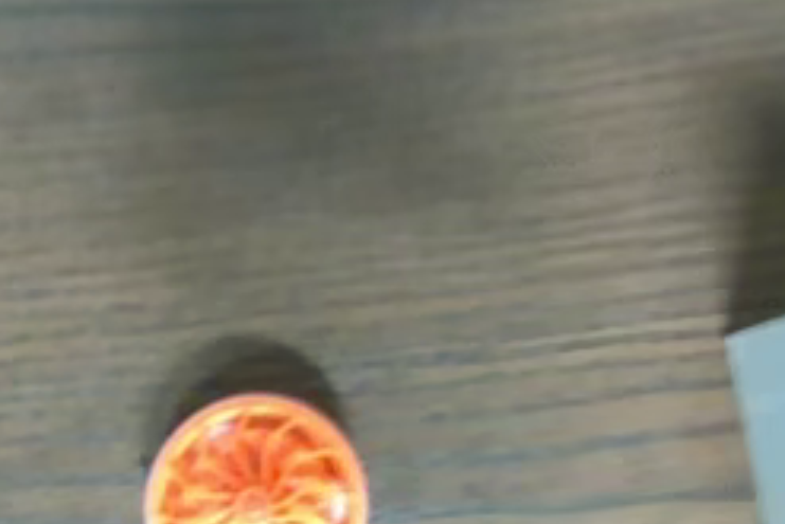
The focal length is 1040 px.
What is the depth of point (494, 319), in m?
0.277
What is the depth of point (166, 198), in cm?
28.1
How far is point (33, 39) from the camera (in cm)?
28.9
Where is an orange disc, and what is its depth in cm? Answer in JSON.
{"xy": [259, 484], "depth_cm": 24.2}
